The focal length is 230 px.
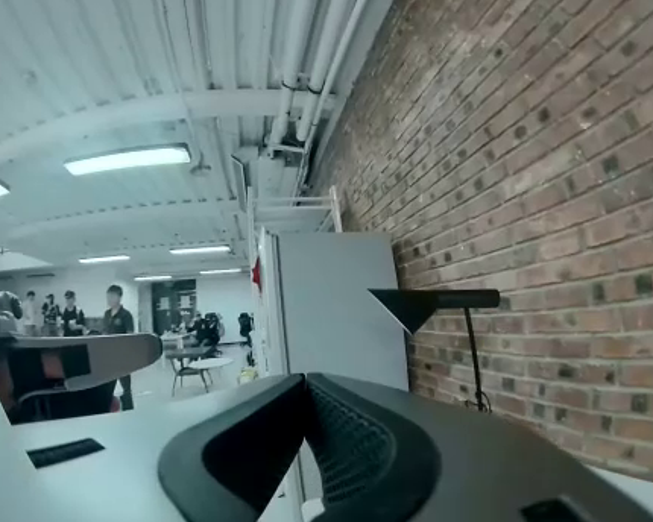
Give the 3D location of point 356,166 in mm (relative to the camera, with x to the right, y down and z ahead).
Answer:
(189, -593, 1369)

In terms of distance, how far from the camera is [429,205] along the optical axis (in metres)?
0.82

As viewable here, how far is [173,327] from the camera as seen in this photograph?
3859 millimetres

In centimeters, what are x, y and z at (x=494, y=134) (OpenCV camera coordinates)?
(47.1, -34.9, 51.6)

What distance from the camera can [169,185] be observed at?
8.230 ft

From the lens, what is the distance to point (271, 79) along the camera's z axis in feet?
4.83

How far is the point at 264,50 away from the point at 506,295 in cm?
191.0

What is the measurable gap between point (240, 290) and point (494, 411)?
421.1 cm

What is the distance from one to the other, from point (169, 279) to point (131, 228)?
1.29 metres

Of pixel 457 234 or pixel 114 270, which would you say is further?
pixel 114 270

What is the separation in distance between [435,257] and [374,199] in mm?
520

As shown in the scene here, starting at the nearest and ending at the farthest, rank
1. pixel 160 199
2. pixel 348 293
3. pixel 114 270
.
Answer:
pixel 348 293, pixel 160 199, pixel 114 270

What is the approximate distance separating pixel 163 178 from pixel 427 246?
2969 mm

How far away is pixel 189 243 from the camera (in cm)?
389.3

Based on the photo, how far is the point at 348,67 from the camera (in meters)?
1.22

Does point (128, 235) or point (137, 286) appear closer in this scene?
point (128, 235)

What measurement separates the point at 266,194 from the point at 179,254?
2546 mm

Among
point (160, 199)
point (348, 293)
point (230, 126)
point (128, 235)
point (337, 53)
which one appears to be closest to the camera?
point (348, 293)

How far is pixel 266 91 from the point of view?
60.06 inches

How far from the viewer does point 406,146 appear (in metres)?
0.90

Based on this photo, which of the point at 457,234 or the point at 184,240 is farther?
the point at 184,240

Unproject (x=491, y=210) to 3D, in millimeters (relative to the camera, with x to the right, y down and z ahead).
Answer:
(470, -143, 573)

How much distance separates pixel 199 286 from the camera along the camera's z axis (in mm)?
3982
